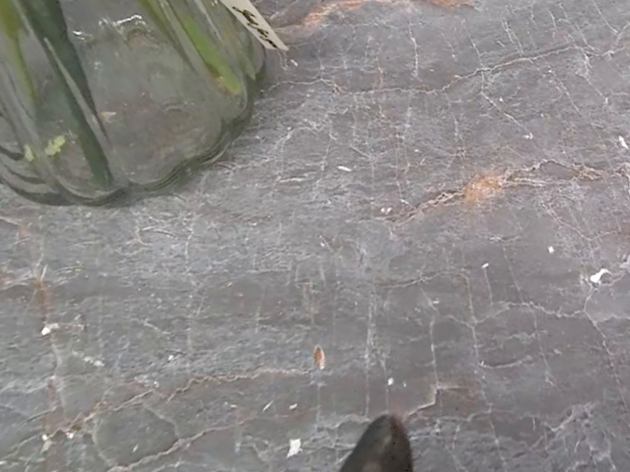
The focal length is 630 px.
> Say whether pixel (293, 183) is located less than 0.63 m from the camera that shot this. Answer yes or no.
yes
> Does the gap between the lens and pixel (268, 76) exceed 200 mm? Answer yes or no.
yes
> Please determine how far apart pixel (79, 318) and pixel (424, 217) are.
11.6 cm
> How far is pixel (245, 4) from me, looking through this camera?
21.8 cm
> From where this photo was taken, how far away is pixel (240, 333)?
23.8 cm
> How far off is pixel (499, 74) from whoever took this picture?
27.0 cm
